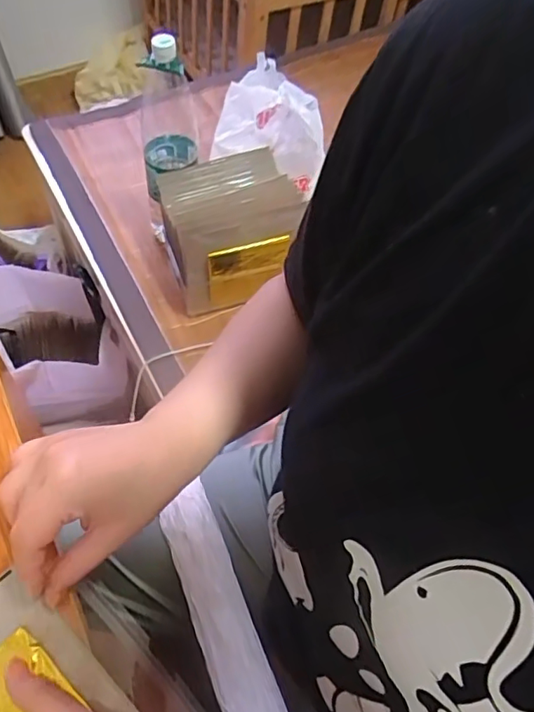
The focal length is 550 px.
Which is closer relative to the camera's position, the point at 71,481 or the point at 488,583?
the point at 488,583

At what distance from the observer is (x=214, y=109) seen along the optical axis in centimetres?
119.2

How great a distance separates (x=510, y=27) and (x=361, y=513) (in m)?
0.266

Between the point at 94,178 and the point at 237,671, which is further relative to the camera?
the point at 94,178

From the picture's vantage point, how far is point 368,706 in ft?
1.153

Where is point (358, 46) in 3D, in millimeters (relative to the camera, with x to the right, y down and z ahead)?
(194, -689, 1363)

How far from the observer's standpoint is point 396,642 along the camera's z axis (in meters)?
0.281

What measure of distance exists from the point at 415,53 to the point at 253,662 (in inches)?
18.96

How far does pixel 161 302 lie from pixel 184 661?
552 millimetres

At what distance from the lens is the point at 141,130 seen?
1173 millimetres

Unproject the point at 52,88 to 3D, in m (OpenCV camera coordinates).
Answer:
(-0.742, -0.903, 1.901)

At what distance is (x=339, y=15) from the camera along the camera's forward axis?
4.566 ft

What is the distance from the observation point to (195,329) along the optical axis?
909mm

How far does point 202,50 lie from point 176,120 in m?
0.551

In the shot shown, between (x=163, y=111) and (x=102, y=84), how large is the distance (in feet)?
2.655

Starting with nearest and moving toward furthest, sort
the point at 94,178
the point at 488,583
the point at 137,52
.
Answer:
the point at 488,583, the point at 94,178, the point at 137,52

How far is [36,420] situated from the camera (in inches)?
43.52

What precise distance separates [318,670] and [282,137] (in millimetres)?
856

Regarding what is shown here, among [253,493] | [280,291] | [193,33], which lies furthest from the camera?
[193,33]

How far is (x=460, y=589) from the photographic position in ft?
0.819

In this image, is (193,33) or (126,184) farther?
(193,33)

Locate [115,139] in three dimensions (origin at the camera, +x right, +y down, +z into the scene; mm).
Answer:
(-315, -436, 1141)

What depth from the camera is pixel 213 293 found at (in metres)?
0.890
